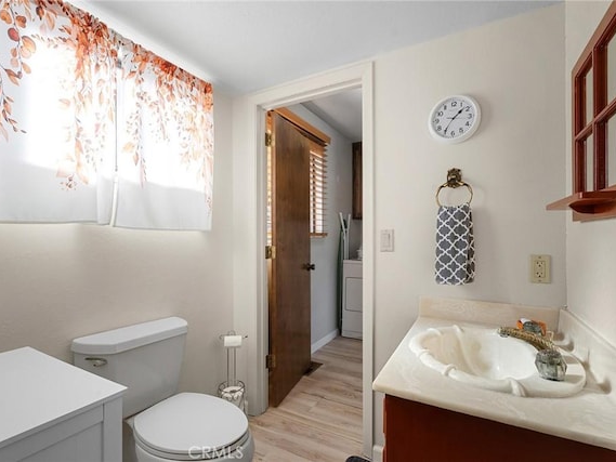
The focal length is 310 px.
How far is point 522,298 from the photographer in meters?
1.36

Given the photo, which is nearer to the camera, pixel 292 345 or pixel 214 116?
pixel 214 116

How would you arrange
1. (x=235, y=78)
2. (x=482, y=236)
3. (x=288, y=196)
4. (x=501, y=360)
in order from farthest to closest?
(x=288, y=196), (x=235, y=78), (x=482, y=236), (x=501, y=360)

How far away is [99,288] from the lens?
1.38 meters

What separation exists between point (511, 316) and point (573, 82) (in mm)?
959

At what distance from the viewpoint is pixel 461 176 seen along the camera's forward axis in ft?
4.83

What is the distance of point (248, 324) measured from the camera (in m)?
2.09

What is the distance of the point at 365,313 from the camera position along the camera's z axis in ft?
5.53

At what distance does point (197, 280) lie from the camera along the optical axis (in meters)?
1.87

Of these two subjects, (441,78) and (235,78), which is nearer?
(441,78)

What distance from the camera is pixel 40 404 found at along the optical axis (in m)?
0.72

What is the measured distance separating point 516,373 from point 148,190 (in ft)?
5.72

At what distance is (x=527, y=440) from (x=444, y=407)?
7.3 inches

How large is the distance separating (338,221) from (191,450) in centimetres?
290

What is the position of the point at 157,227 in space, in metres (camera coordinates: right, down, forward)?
(-0.76, -0.02, 1.55)

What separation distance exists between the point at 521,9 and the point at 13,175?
2098 millimetres

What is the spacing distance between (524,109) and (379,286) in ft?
3.45

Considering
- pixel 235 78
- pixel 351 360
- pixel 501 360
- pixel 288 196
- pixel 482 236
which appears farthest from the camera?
pixel 351 360

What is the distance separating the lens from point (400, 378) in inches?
34.4

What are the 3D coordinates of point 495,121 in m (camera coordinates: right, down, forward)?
(0.86, -0.50, 1.41)

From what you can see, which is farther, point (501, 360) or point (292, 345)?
point (292, 345)

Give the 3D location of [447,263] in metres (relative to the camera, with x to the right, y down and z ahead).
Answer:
(0.63, 0.15, 1.38)

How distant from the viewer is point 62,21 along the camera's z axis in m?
1.19
